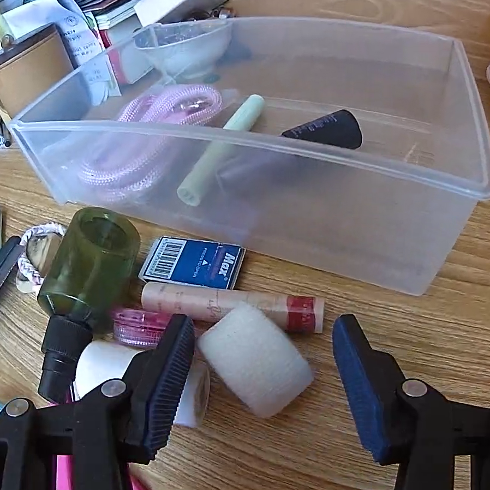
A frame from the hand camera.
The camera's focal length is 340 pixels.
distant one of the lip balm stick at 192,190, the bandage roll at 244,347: the lip balm stick
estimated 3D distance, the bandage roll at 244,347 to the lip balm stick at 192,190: 3.1in
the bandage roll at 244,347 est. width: 1.0in
